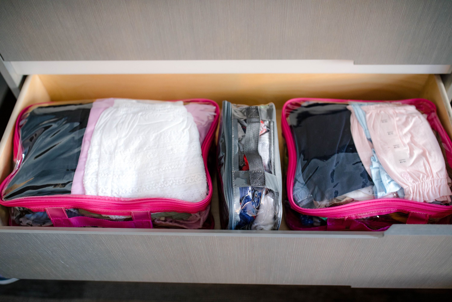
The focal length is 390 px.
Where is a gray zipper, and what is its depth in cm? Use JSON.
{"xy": [229, 161], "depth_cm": 60.1}
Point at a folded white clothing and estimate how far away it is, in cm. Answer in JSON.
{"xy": [145, 153], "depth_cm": 62.9}
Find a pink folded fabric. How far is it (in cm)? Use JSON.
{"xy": [101, 104], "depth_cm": 69.0}
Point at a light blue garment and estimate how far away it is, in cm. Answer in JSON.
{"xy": [375, 165], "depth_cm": 61.2}
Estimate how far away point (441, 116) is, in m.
0.673
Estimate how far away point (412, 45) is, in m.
0.621
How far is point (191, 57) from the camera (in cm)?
64.8
